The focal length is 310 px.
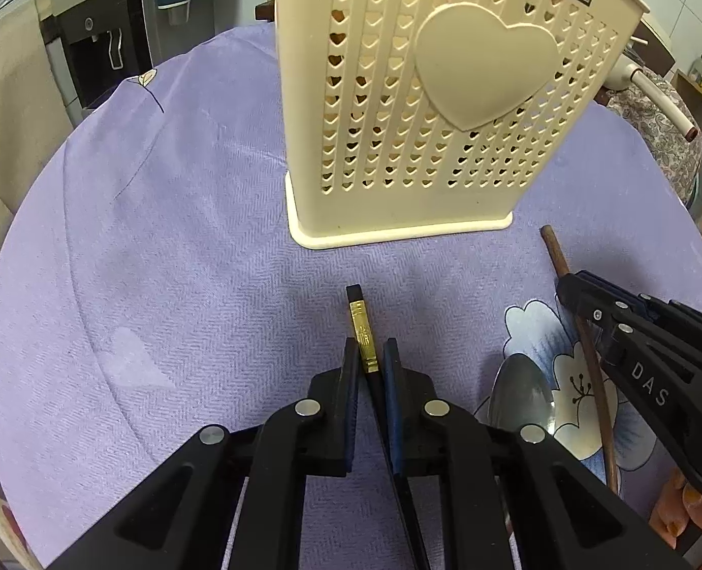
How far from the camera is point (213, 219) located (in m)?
0.157

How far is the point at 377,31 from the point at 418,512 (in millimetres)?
164

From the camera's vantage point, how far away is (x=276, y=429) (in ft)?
0.233

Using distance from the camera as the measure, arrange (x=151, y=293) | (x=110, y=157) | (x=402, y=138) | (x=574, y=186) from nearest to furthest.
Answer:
(x=402, y=138), (x=151, y=293), (x=110, y=157), (x=574, y=186)

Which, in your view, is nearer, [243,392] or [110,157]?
[243,392]

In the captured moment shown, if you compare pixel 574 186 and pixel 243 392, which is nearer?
pixel 243 392

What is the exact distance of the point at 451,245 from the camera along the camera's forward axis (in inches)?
6.34

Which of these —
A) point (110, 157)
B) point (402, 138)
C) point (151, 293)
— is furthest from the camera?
point (110, 157)

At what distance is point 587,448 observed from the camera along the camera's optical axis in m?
0.109

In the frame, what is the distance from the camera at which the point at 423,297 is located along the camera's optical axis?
14.5 cm

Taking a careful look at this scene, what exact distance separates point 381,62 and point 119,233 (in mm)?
169

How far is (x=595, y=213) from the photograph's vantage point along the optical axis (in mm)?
187

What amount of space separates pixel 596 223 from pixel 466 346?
0.528ft

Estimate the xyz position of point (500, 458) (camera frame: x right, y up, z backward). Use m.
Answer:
(0.035, -0.043, -0.061)

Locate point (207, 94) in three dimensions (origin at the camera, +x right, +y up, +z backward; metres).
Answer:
(-0.130, 0.165, -0.217)

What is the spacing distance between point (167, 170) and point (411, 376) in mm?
193

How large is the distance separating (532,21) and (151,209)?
20.7 cm

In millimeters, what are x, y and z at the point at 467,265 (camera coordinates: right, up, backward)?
(61, 10, -156)

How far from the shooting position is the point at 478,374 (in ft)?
0.423

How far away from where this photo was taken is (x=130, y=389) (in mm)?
111

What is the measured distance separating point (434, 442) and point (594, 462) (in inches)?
4.77

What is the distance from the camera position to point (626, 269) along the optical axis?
163mm

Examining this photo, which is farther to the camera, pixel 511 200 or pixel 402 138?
pixel 511 200
